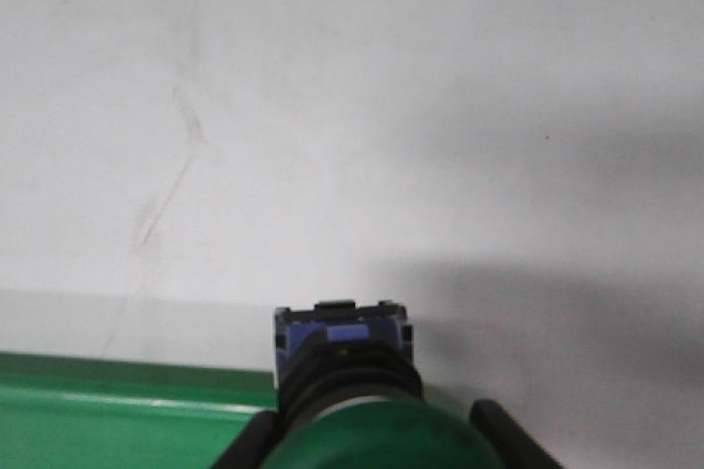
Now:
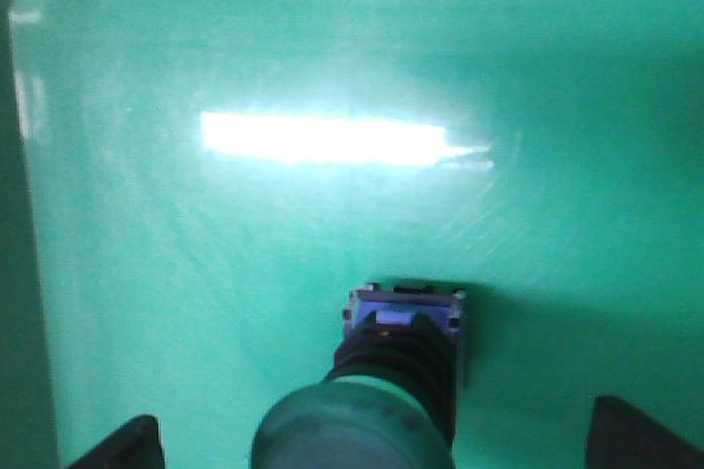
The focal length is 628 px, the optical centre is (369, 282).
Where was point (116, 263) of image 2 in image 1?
out of view
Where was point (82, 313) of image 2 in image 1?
out of view
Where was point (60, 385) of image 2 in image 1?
out of view
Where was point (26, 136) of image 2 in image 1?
out of view
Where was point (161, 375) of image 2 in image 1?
out of view
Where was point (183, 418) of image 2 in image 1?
out of view
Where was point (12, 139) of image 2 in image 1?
out of view
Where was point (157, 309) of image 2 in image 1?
out of view
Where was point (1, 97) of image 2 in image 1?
out of view
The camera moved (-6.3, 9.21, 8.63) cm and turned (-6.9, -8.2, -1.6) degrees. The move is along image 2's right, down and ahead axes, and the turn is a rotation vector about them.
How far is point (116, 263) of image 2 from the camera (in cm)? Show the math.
Match in image 1: out of view, so can't triangulate
Depth by eye ≈ 20.0 cm
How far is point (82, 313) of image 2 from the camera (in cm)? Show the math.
Match in image 1: out of view, so can't triangulate
Depth by eye ≈ 20.7 cm
